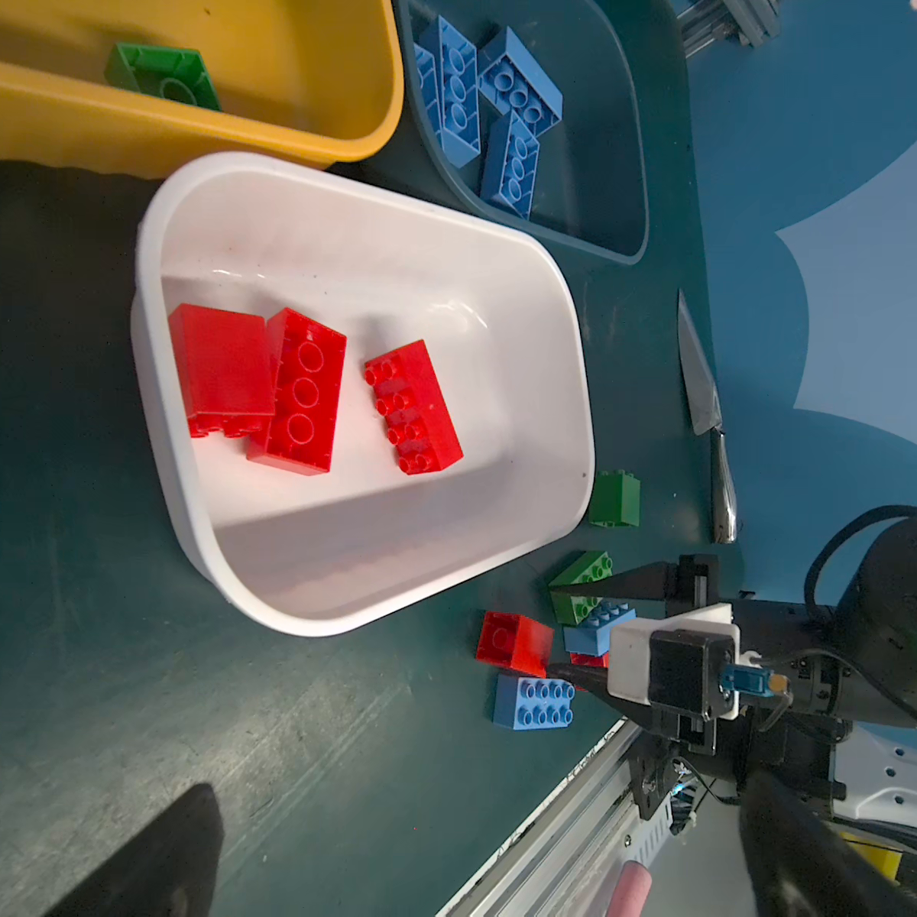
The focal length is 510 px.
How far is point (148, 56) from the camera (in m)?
0.191
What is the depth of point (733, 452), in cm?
73.8
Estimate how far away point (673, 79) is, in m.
0.618
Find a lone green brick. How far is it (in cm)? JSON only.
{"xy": [615, 499], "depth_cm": 43.1}
